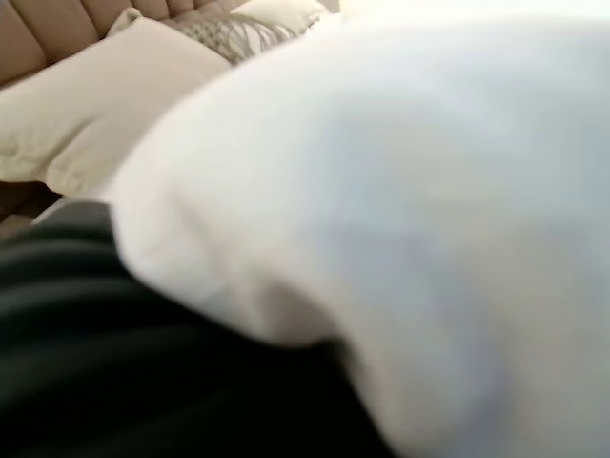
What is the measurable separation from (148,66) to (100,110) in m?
0.206

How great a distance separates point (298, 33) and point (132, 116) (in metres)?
0.910

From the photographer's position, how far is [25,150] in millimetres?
507

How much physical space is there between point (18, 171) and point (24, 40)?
36.3cm

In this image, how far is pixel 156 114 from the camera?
0.611 metres

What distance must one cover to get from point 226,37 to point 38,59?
46.6cm

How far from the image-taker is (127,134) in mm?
551

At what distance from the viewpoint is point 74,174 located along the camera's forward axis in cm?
51.6

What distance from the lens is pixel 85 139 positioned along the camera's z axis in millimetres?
521

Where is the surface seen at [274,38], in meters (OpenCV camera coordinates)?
(-0.035, -0.559, 1.001)

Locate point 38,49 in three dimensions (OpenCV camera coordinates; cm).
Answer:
(-55.9, -36.2, 70.0)

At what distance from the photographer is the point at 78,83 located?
586 mm

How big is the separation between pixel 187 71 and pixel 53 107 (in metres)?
0.318

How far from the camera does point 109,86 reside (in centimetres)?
60.5

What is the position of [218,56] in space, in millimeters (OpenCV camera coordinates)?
(-187, -431, 862)

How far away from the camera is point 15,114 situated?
20.11 inches

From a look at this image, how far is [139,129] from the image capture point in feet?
1.867

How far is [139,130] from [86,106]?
95 millimetres
